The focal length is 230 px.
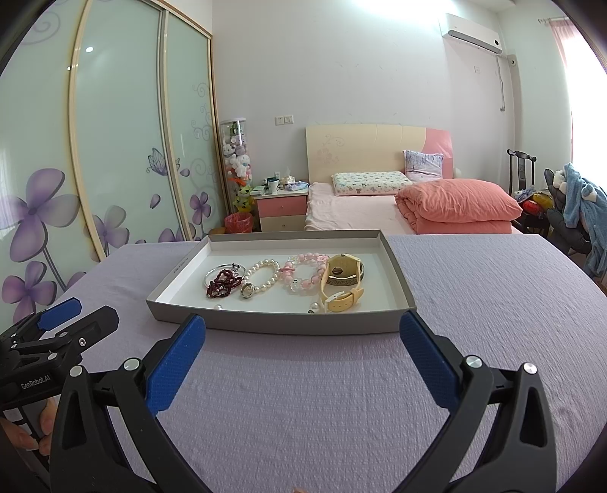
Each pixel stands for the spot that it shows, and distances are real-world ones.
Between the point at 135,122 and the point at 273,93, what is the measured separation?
4.437 ft

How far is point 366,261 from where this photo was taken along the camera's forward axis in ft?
1.182

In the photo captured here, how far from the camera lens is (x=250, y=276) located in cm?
34.8

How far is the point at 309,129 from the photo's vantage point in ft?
6.450

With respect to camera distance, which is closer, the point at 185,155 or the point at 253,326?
the point at 253,326

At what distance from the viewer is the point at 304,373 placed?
0.196 metres

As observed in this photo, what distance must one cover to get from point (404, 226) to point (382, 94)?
146.5 cm

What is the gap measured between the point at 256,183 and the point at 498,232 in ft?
6.880

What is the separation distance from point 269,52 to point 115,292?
2.390 meters

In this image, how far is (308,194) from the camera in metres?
1.962

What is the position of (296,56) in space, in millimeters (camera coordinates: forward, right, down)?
(1691, -63, -1815)

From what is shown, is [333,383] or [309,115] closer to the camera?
[333,383]

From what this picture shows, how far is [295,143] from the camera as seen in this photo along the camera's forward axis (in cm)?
207.9

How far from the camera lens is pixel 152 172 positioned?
3.977ft

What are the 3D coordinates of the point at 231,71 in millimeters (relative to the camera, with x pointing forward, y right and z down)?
(1771, -708, -1746)

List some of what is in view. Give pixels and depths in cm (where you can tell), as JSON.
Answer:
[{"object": "loose pearl", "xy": [218, 307]}, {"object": "pink bead bracelet", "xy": [304, 273]}, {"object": "nightstand", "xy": [281, 207], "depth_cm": 201.5}, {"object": "pink bed", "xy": [360, 212], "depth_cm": 143.7}, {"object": "yellow watch", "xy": [343, 281], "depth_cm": 30.8}, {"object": "lilac tablecloth", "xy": [342, 398], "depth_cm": 16.7}]

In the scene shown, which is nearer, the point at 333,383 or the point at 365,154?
the point at 333,383

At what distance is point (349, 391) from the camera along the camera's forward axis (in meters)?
0.173
